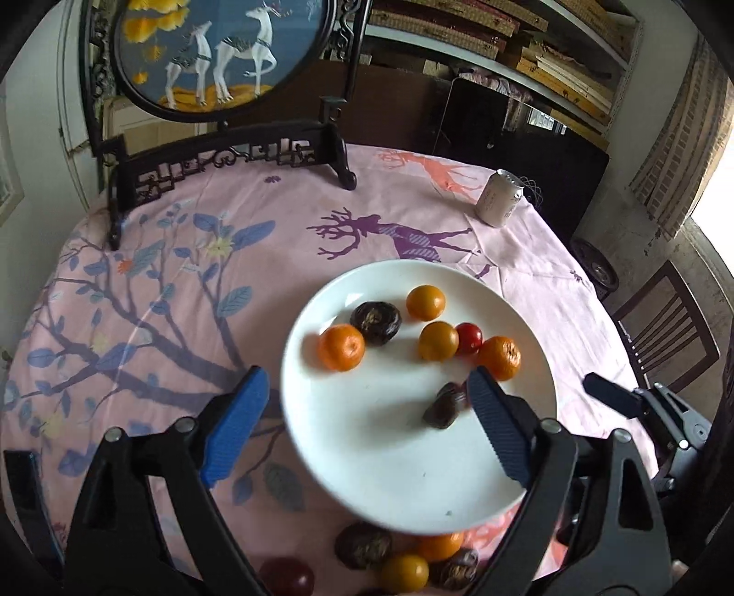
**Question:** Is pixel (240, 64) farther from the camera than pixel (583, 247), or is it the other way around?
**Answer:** Pixel (583, 247).

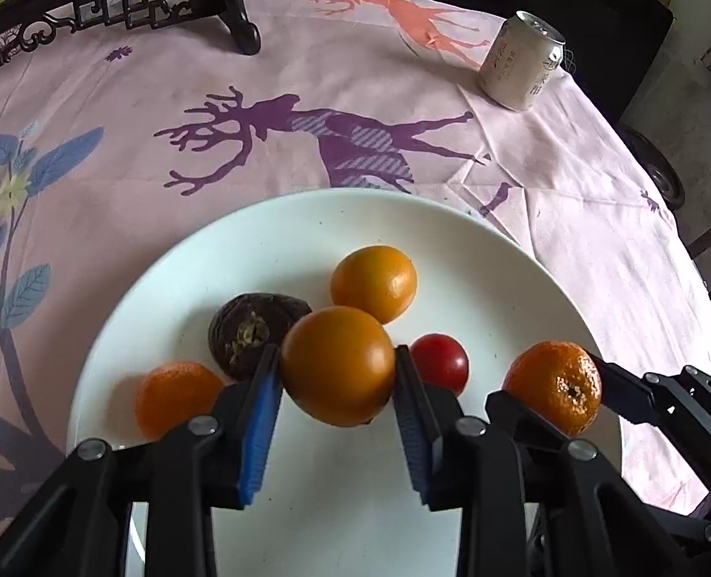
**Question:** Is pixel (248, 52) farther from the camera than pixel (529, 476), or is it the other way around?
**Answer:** Pixel (248, 52).

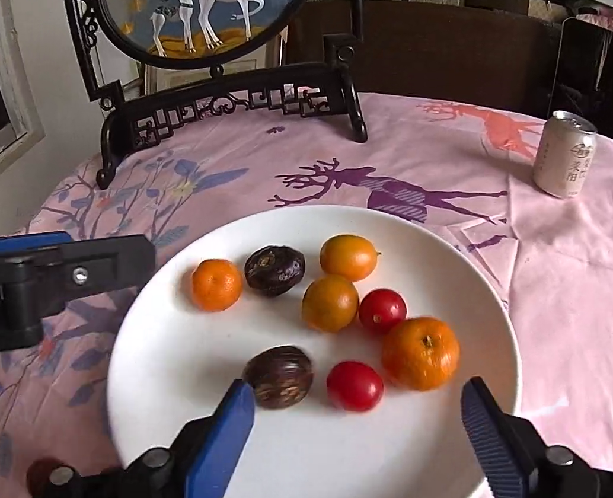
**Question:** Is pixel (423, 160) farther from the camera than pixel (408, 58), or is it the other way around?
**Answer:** Pixel (408, 58).

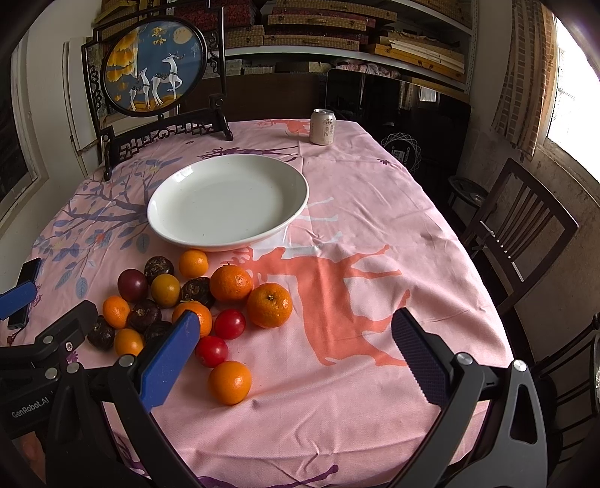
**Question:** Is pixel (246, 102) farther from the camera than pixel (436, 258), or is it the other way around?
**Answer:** Pixel (246, 102).

